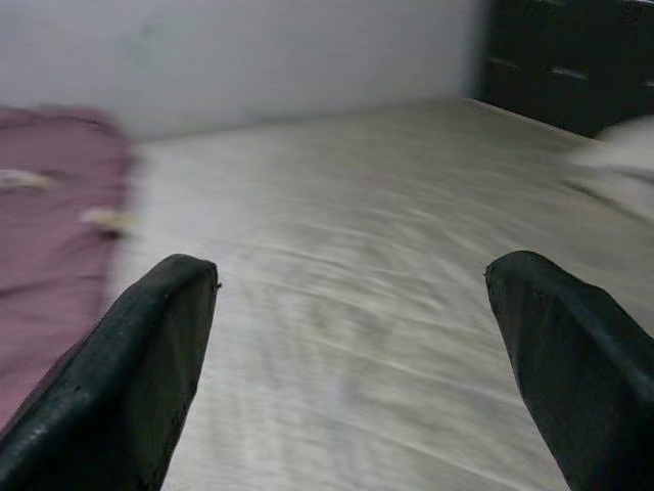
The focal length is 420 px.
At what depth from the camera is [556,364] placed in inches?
2.97

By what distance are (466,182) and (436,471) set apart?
0.712 metres

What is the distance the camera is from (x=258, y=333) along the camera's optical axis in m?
0.596

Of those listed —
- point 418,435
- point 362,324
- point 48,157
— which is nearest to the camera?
point 418,435

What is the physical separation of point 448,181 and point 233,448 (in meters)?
0.763

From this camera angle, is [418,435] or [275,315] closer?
[418,435]

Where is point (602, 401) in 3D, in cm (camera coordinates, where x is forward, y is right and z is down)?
(6.4, 4.2, 2.5)

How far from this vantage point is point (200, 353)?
92 millimetres

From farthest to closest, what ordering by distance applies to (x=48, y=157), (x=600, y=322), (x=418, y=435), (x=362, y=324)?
(x=48, y=157)
(x=362, y=324)
(x=418, y=435)
(x=600, y=322)

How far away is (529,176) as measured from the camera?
3.251 ft

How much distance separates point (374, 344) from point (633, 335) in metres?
0.516

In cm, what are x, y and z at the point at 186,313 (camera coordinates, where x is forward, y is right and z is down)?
(8.1, -2.8, 1.4)

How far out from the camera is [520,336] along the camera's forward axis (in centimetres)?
8.9

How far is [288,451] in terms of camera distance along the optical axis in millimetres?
443

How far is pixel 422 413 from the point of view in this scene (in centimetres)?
47.1

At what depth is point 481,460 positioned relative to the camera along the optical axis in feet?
1.377

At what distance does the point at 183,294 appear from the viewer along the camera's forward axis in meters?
0.079

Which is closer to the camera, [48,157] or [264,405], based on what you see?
[264,405]

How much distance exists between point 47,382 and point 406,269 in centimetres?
67.1

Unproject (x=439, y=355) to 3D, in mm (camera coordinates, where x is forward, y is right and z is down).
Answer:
(539, 144, 148)

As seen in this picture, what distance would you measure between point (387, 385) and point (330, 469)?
123mm

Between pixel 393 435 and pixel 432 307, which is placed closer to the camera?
pixel 393 435

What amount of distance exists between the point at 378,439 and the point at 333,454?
51mm
